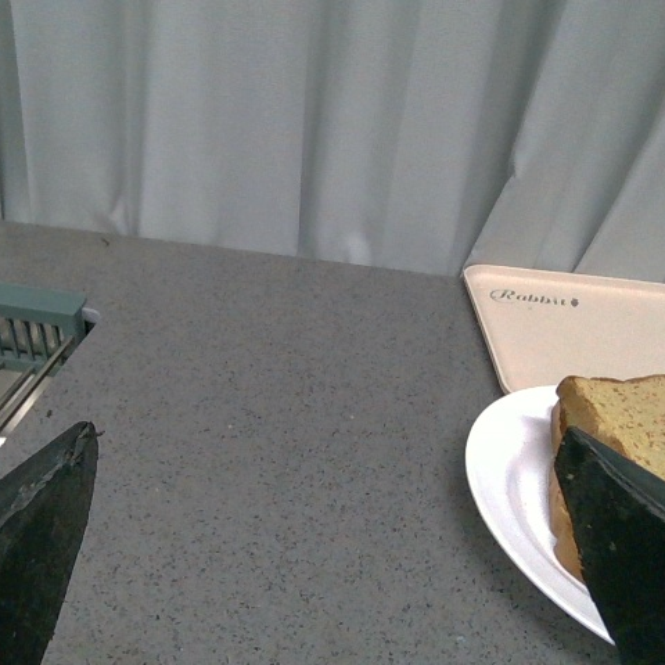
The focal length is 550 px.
Q: Give me the side offset to the plate at (507, 478), measured from the fingertips.
A: right 15.3 cm
Q: Looking at the wrist feed, should the fingers be moved up or down to point at the plate at (507, 478)?
A: down
Q: what is distance of the plate at (507, 478) to the camera
A: roughly 37.8 cm
